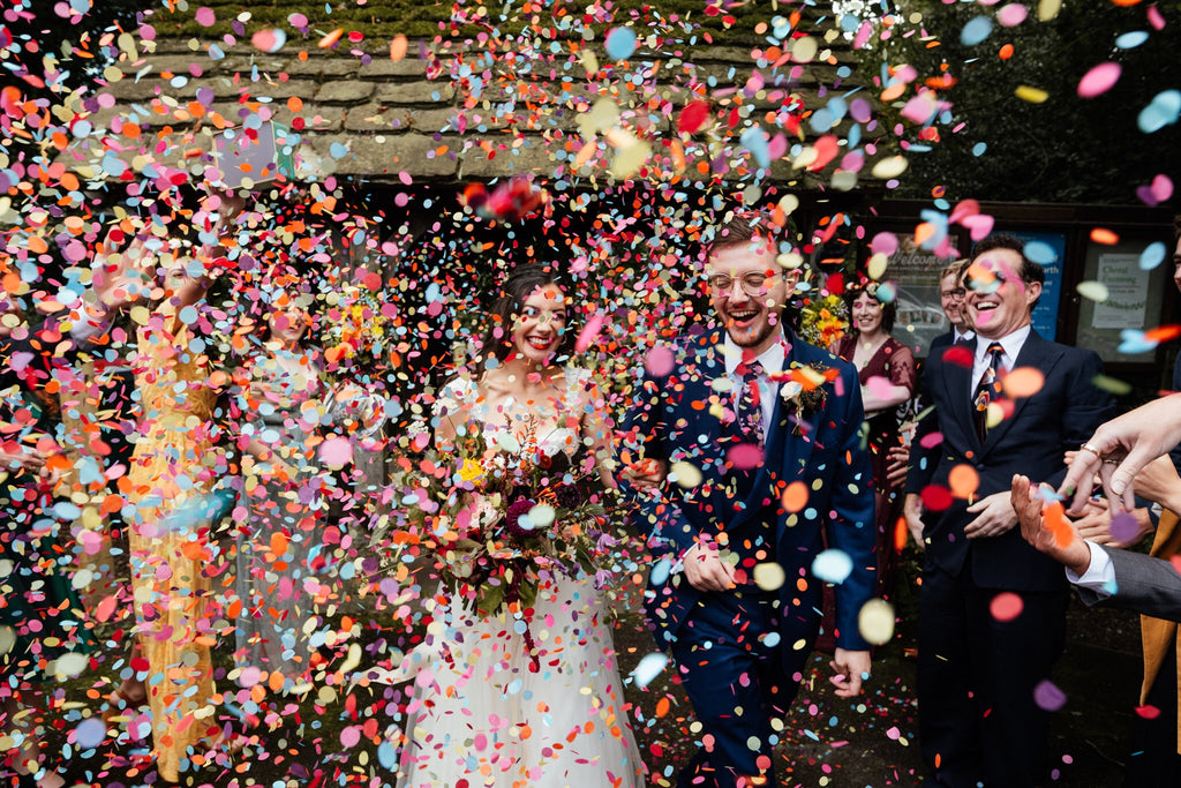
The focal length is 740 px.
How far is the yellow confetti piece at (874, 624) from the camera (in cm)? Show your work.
Opposite edges: (876, 597), (876, 645)
True size: about 16.0 cm
Apparent size = 645 - 597 = 48 px
Distance = focal length * true size / apparent size = 740 * 16.0 / 48 = 246.7 cm
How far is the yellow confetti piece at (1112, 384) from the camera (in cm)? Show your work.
Opposite edges: (1093, 378), (1130, 391)
True size: about 9.8 cm
Apparent size = sqrt((1130 - 1093)^2 + (391 - 378)^2) = 39 px
Distance = focal length * true size / apparent size = 740 * 9.8 / 39 = 185.9 cm
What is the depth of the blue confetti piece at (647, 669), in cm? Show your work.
Opposite edges: (635, 684), (665, 654)
True size: about 14.5 cm
Apparent size = sqrt((665 - 635)^2 + (684 - 654)^2) = 42 px
Distance = focal length * true size / apparent size = 740 * 14.5 / 42 = 255.5 cm
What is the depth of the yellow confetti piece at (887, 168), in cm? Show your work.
Opposite edges: (871, 172), (908, 163)
True size: about 11.6 cm
Apparent size = sqrt((908 - 871)^2 + (172 - 163)^2) = 38 px
Distance = focal length * true size / apparent size = 740 * 11.6 / 38 = 225.9 cm
